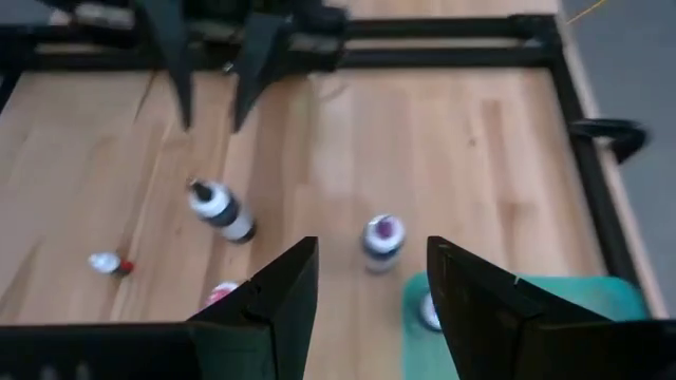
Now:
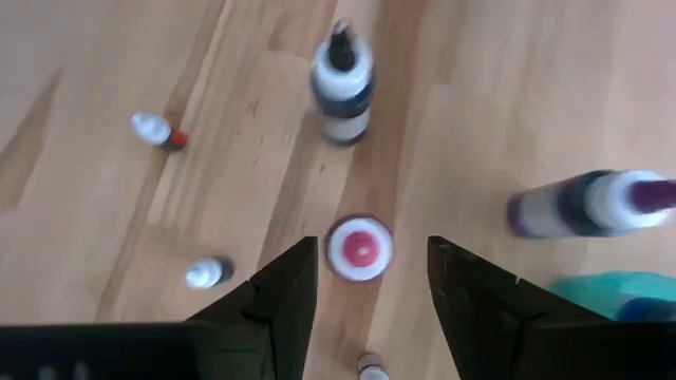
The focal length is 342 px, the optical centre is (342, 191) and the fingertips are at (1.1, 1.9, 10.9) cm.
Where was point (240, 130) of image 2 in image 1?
[170, 248]
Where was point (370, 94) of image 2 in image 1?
[235, 207]
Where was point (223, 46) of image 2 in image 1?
[153, 200]
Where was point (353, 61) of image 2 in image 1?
[211, 194]
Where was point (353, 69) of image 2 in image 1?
[213, 198]
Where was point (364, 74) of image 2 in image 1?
[221, 198]
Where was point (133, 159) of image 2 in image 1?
[95, 287]
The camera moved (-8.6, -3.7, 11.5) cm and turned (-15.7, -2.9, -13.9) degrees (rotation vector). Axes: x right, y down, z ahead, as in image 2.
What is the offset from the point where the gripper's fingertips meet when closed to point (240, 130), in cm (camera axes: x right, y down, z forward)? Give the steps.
In image 1: (170, 248)
Lens distortion: small
With the camera's turn undone = (170, 248) rotated by (15.7, 2.9, 13.9) degrees = (193, 114)
Shift in x = 193 - 240 = -47 px
Pixels from centre = 193 - 342 = -149 px
Depth = (focal length * move right - pixels from centre * move ahead) / shift = (342 * (-8.6) - (-149) * 11.5) / (-47) = (-2941.2 - (-1713.5)) / (-47) = -1227.7 / (-47) = 26.1 cm
Right of the camera = (x - centre x) * depth / focal length = (240 - 342) * 26.1 / 342 = -7.8 cm
Down from the camera = (y - centre y) * depth / focal length = (130 - 191) * 26.1 / 342 = -4.7 cm
Offset = (right, down, depth) - fingertips = (-7.8, -4.7, 26.1) - (1.1, 1.9, 10.9) = (-8.9, -6.6, 15.2) cm
Between the fingers? no
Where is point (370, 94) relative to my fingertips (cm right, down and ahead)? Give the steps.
In image 1: (235, 207)
Lens distortion: small
With the camera's turn undone = (235, 207) rotated by (15.7, 2.9, 13.9) degrees = (261, 88)
Shift in x = 261 - 370 = -109 px
Pixels from centre = 261 - 342 = -81 px
Depth = (focal length * move right - pixels from centre * move ahead) / shift = (342 * (-8.6) - (-81) * 11.5) / (-109) = (-2941.2 - (-931.5)) / (-109) = -2009.7 / (-109) = 18.4 cm
Right of the camera = (x - centre x) * depth / focal length = (370 - 342) * 18.4 / 342 = 1.5 cm
Down from the camera = (y - centre y) * depth / focal length = (94 - 191) * 18.4 / 342 = -5.2 cm
Offset = (right, down, depth) - fingertips = (1.5, -5.2, 18.4) - (1.1, 1.9, 10.9) = (0.4, -7.1, 7.5) cm
Between the fingers? no
